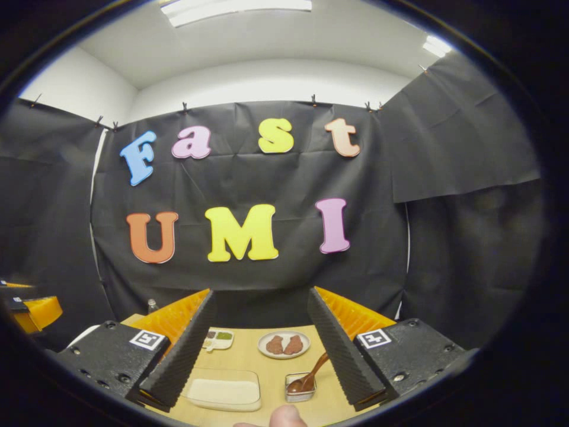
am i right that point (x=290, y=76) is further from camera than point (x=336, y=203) yes
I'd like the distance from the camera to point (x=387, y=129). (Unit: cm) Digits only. 110.3
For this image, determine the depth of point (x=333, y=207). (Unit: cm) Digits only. 103.1
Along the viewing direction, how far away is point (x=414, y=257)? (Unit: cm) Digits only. 92.4
